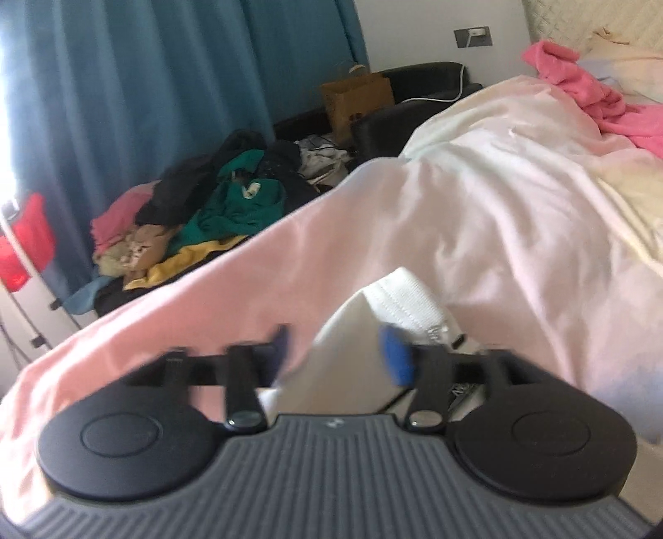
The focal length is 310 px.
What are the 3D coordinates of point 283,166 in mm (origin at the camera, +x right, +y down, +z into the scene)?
(-167, -288, 890)

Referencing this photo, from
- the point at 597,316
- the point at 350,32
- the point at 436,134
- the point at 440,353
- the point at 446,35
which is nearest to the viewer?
the point at 440,353

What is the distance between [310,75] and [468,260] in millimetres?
1448

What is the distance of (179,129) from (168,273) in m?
0.681

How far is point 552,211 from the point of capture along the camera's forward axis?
216mm

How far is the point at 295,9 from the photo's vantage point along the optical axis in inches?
44.46

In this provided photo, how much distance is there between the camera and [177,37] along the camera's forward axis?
0.893 meters

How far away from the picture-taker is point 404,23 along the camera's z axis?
45.10 inches

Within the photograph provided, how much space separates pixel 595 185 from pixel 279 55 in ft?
4.626

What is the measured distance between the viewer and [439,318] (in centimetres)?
13.3

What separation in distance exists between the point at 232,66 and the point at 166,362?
1.380 meters

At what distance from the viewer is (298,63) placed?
49.26 inches

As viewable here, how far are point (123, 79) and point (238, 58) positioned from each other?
0.502m

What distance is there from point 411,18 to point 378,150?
925 mm

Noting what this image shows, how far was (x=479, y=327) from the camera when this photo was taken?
0.163 m

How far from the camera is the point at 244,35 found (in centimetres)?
103.7

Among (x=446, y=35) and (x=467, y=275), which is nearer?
(x=467, y=275)

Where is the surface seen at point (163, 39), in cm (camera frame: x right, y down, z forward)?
(-71.6, -91.0, 86.4)

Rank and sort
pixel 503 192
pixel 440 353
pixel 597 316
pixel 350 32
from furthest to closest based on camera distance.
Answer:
pixel 350 32, pixel 503 192, pixel 597 316, pixel 440 353

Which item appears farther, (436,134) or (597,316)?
(436,134)

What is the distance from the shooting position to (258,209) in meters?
0.779

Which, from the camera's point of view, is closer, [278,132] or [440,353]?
[440,353]

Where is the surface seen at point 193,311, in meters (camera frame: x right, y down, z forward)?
(-0.092, 0.031, 0.180)
